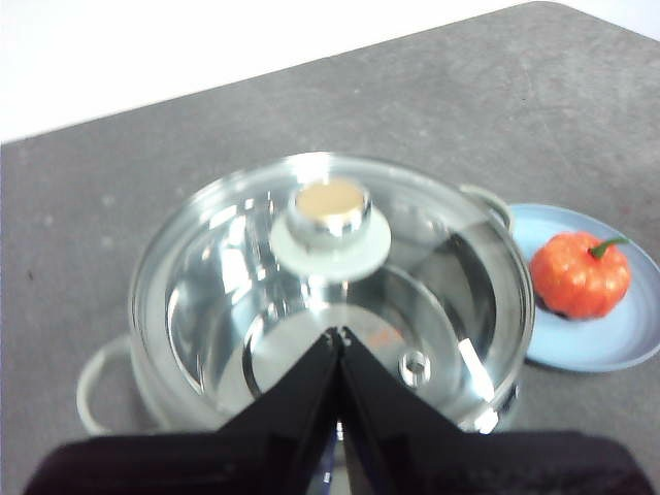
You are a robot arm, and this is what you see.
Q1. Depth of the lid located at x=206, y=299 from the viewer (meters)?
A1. Around 0.336 meters

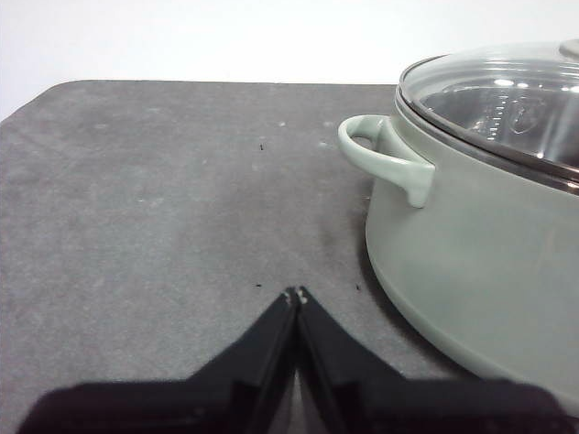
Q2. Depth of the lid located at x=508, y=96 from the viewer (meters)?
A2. Around 0.321 meters

